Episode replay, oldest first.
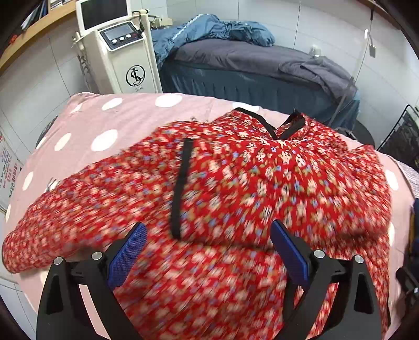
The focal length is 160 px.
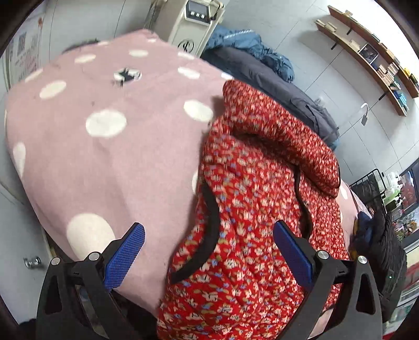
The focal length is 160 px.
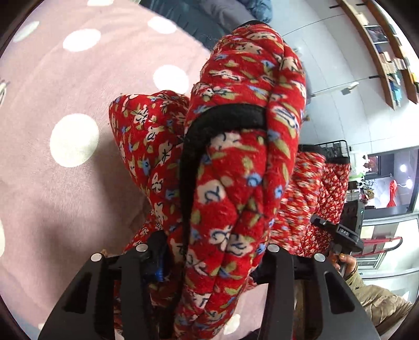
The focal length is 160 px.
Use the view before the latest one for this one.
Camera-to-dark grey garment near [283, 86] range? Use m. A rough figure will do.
0.96 meters.

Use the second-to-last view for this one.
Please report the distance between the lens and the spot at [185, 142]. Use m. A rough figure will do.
0.31 meters.

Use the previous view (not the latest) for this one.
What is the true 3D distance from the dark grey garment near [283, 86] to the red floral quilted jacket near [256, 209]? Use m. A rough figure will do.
1.12 meters.

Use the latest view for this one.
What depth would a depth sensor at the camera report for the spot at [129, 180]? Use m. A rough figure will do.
0.20 meters.

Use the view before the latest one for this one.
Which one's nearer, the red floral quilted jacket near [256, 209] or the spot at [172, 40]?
The red floral quilted jacket near [256, 209].

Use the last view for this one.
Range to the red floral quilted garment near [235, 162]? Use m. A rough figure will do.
0.05 meters.

